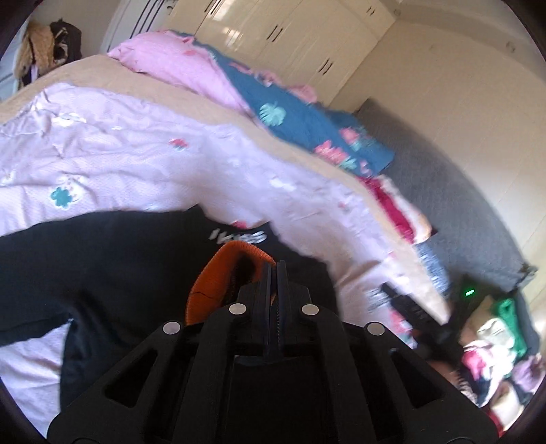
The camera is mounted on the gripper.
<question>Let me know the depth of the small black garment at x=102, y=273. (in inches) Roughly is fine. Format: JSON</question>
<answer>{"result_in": 7}</answer>
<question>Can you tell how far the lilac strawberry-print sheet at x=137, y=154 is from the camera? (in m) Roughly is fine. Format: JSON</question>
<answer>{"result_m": 0.32}</answer>
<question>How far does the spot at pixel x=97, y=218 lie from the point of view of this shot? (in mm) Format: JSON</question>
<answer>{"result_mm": 199}</answer>
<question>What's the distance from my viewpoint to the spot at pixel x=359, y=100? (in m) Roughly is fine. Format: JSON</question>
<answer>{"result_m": 2.15}</answer>
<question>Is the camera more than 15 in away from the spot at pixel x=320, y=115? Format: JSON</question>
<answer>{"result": true}</answer>
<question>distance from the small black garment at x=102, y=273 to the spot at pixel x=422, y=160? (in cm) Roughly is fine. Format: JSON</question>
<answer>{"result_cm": 179}</answer>
